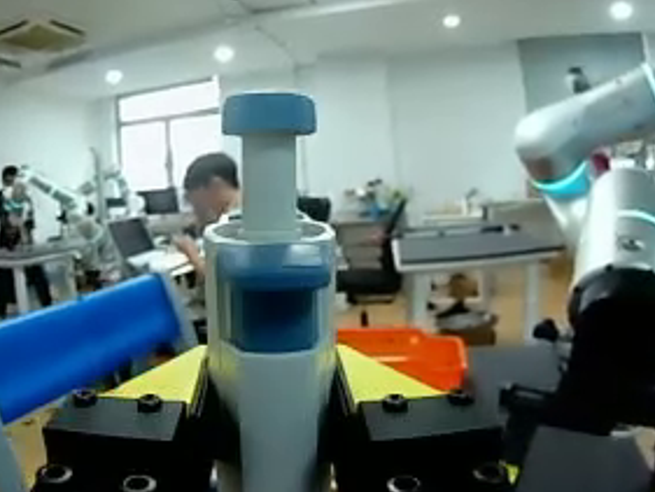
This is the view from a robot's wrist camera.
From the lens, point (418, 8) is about 396 centimeters away.
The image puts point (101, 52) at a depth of 428 centimeters.
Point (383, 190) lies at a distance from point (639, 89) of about 389 centimeters.
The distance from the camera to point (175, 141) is 565 centimeters.
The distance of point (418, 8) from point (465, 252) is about 279 centimeters.
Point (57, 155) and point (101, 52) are 169 centimeters apart.
